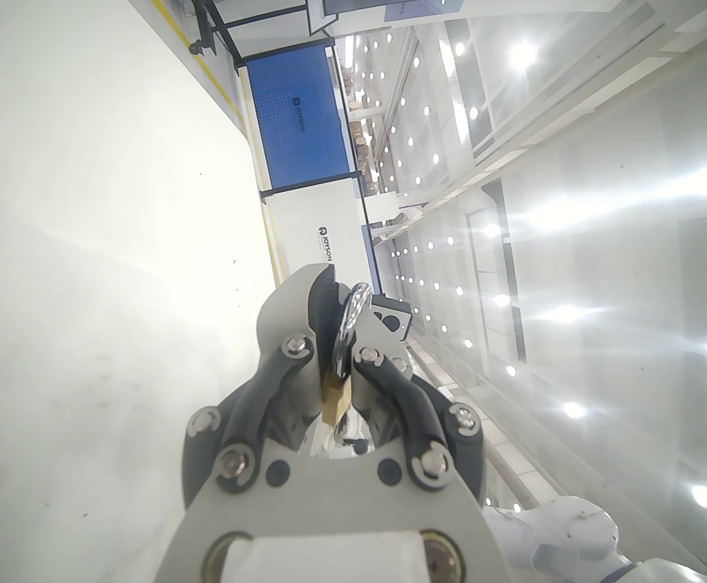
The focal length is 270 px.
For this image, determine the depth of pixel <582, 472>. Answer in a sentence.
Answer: From the lens, pixel <582, 472> is about 13 ft away.
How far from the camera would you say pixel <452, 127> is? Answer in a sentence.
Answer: From the viewpoint of this photo, pixel <452, 127> is 18 ft away.
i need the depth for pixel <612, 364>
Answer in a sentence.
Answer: From where the picture was taken, pixel <612, 364> is about 11 ft away.
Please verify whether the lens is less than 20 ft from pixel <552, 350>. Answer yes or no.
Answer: yes
